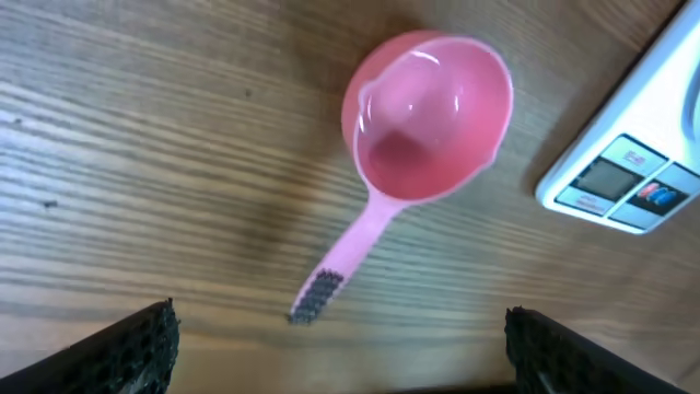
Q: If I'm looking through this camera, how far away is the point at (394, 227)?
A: 0.221 m
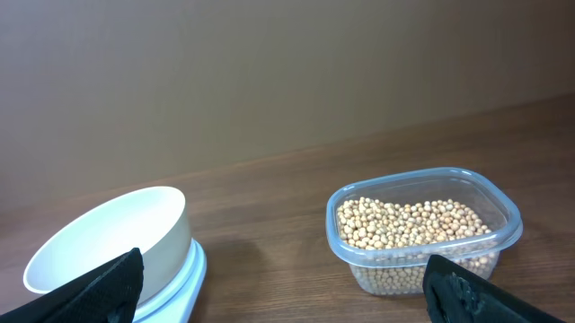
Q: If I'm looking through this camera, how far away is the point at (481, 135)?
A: 0.500 m
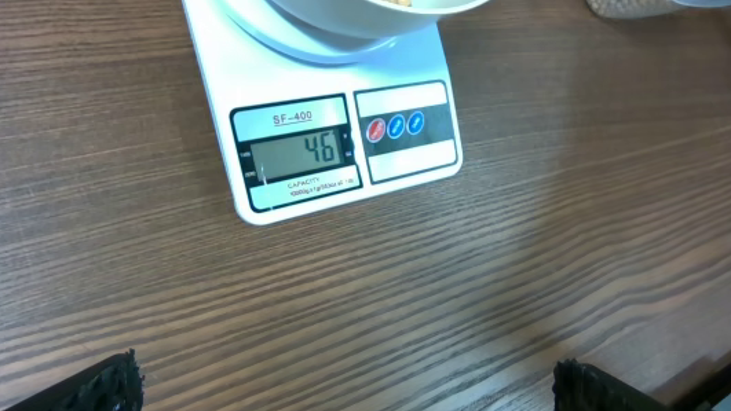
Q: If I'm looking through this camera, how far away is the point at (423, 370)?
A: 0.285 m
